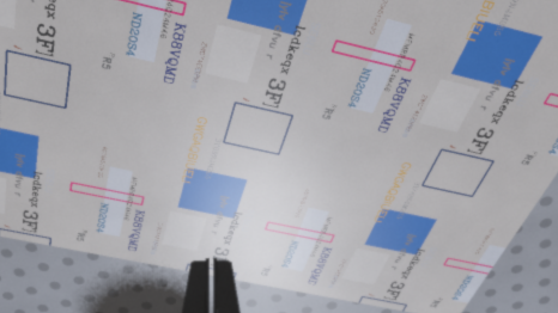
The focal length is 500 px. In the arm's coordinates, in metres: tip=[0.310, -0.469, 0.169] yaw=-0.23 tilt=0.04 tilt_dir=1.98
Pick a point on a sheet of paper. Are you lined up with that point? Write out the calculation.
Sheet of paper: at (236, 31)
Where the gripper would land: (217, 91)
Error right in the image: about 0.006 m
Error up in the image: about 0.025 m
Image right, in the arm's axes = (cos(yaw), sin(yaw)) = (cos(-0.23), sin(-0.23)) = (0.974, -0.228)
Image up, in the arm's axes = (-sin(yaw), cos(yaw)) = (0.228, 0.974)
Move = error right * image right + error up * image up = 0.006 * (0.974, -0.228) + 0.025 * (0.228, 0.974) = (0.012, 0.023) m
Goal = tip + move = (0.310, -0.469) + (0.012, 0.023) = (0.322, -0.446) m
Distance to move = sqrt(0.012^2 + 0.023^2) = 0.026 m
Lined up (within 0.02 m)? 0.026 >= 0.02, so no
